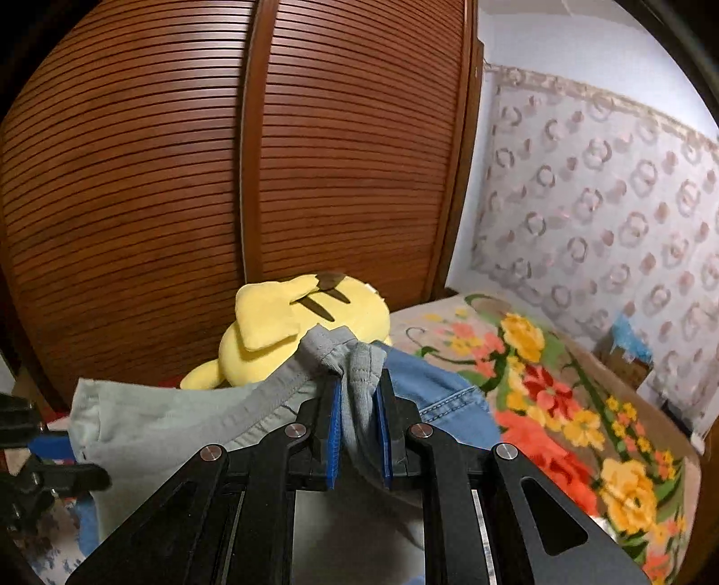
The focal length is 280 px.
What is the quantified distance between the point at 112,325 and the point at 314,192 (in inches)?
23.39

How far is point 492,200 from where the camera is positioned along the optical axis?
162.8 cm

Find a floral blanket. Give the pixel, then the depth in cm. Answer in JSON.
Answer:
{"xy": [562, 405], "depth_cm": 63.4}

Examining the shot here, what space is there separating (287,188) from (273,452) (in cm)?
64.4

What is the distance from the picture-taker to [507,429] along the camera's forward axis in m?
0.565

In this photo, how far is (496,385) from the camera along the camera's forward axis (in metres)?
0.680

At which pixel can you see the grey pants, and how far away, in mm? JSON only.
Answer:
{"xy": [180, 428], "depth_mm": 137}

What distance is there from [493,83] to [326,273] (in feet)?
6.189

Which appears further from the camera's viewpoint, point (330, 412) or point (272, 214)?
point (272, 214)

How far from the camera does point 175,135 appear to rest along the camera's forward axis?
39.9cm

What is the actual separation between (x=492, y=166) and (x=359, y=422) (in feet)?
6.480

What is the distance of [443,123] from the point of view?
76.1 centimetres

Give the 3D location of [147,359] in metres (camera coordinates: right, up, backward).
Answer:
(-0.532, -0.124, -0.586)

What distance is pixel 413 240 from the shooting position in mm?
959

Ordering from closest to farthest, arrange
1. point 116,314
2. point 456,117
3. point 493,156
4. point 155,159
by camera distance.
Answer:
point 155,159 → point 116,314 → point 456,117 → point 493,156

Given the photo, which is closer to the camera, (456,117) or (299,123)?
(299,123)

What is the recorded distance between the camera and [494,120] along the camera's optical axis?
140.8 centimetres

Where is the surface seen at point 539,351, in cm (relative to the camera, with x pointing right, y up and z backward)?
(62.8, -13.8, -81.7)

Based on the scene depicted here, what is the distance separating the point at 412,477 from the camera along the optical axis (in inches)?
2.55
